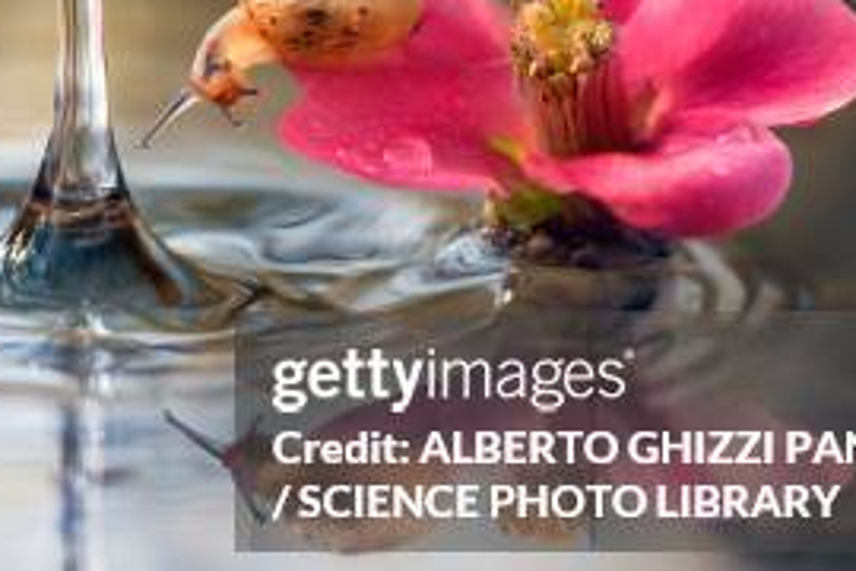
the snail shell at (331,4) to the spot at pixel (375,144) dist: 9 mm.
3D distance between the spot at pixel (394,398) and the spot at pixel (613,328): 17 mm.
depth reading for the snail shell at (331,4): 259 mm.
estimated depth of the spot at pixel (613,328): 253 mm.
